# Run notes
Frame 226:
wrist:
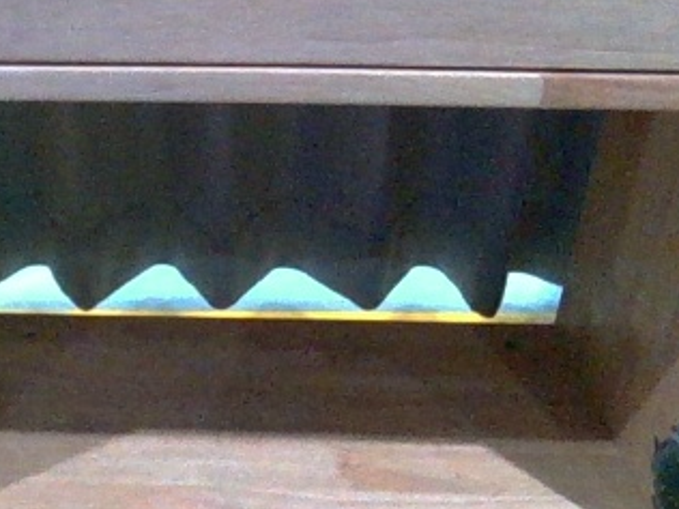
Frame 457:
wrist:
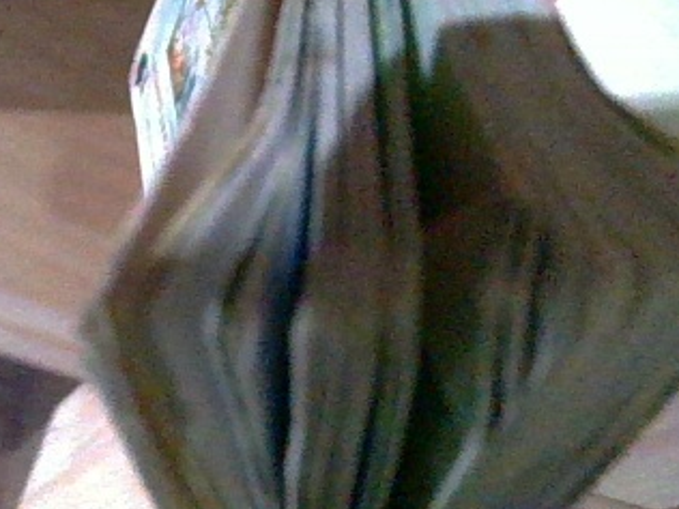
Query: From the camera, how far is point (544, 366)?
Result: 6.7cm
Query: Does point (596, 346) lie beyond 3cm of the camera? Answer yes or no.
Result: yes
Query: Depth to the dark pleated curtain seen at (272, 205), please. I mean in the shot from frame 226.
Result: 84.3cm
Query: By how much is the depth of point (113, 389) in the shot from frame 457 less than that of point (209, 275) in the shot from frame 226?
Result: 78.4cm
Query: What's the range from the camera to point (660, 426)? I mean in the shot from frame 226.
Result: 63.2cm
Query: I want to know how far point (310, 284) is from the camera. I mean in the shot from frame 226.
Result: 88.6cm
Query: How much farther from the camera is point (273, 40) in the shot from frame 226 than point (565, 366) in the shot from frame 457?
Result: 32.2cm
